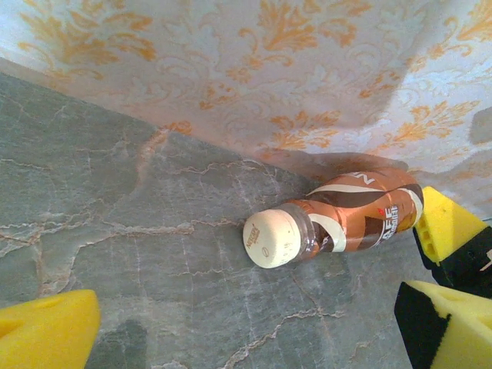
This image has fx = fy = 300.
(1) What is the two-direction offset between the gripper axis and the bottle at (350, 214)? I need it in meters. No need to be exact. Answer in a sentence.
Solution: To center the bottle at (350, 214) on the tool axis, the gripper moves 0.07 m to the right and 0.03 m down.
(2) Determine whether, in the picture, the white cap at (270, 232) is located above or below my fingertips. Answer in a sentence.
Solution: In the picture, the white cap at (270, 232) is above the fingertips.
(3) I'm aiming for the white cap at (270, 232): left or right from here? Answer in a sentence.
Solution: Compared with the jaws, the white cap at (270, 232) is off to the right.
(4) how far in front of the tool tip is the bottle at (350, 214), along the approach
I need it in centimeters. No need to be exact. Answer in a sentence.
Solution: The forward distance from the fingertips along the gripper's pointing direction to the bottle at (350, 214) is 10 cm.
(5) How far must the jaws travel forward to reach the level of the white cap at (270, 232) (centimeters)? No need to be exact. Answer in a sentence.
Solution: Measured along the approach axis, the fingertips are short of the white cap at (270, 232) by 7 cm.
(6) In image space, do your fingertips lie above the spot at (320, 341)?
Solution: Yes.
